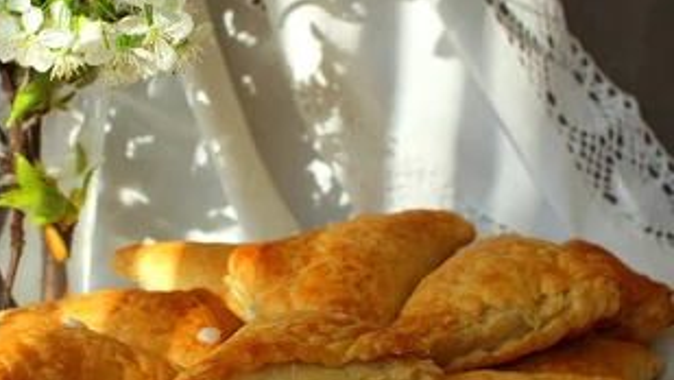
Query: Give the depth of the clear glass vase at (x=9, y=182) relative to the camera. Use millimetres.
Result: Approx. 922 mm
